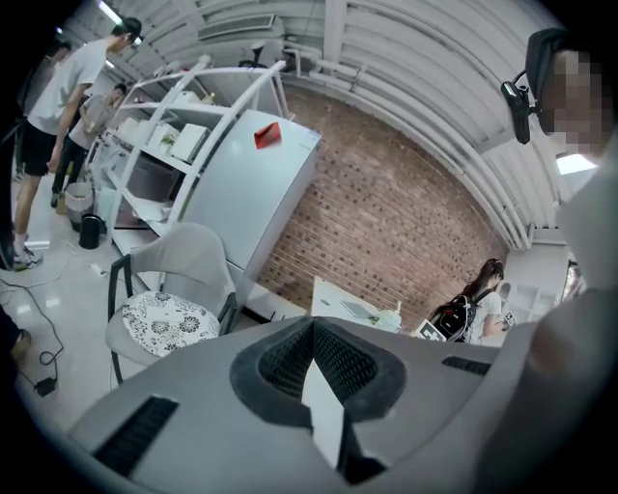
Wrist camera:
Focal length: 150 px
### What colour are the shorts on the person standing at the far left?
The shorts are black.

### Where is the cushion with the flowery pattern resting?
The patterned cushion is on the seat of the chair.

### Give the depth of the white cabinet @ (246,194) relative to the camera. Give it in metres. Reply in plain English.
0.72 meters or so.

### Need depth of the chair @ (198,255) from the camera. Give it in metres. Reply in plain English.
Roughly 0.64 meters from the viewpoint.

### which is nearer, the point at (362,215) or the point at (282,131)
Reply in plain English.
Closer: the point at (282,131)

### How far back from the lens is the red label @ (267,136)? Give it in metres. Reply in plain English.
0.69 meters, roughly.

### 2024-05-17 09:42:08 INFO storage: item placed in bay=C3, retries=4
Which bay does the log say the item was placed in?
The log says the item was placed in bay C3.

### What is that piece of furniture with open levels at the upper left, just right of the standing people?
A shelving unit

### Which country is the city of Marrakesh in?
Marrakesh is in Morocco.

